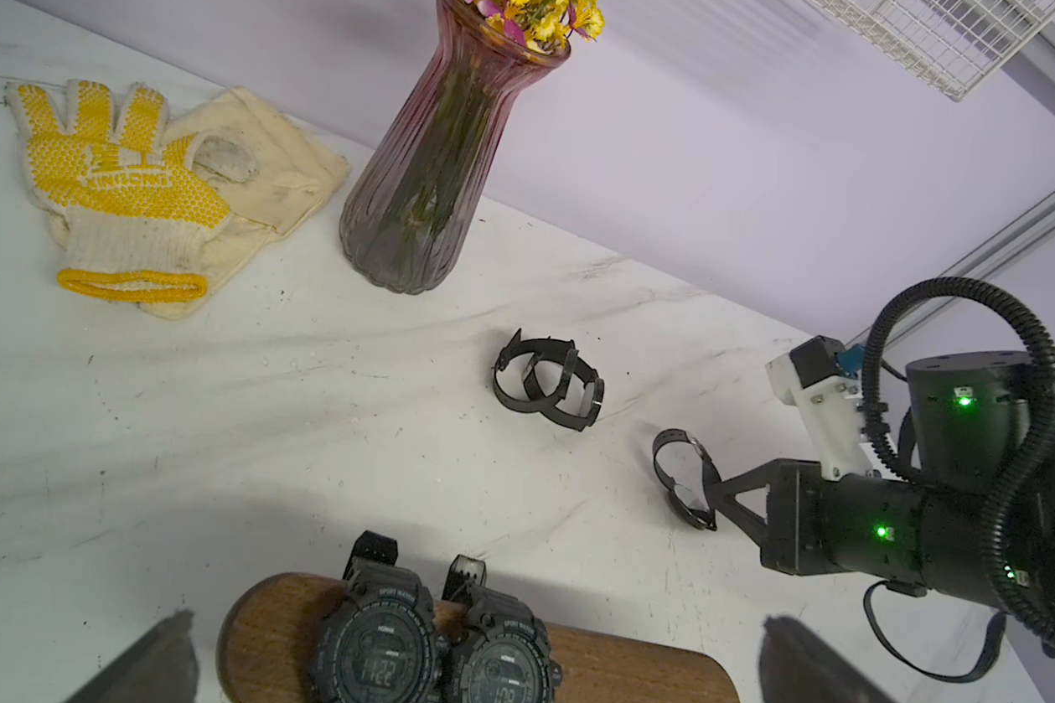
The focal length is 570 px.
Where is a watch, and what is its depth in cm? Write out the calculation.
Location: (383, 646)
Opposite edges: (319, 641), (440, 661)
Span in pixels = sqrt((440 - 319)^2 + (661 - 641)^2) = 123 px
Physical span ≈ 4.8 cm
Depth = focal length * physical span / span in pixels = 570 * 4.8 / 123 = 22.2 cm
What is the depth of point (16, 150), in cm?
38.4
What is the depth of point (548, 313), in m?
0.564
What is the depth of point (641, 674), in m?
0.276
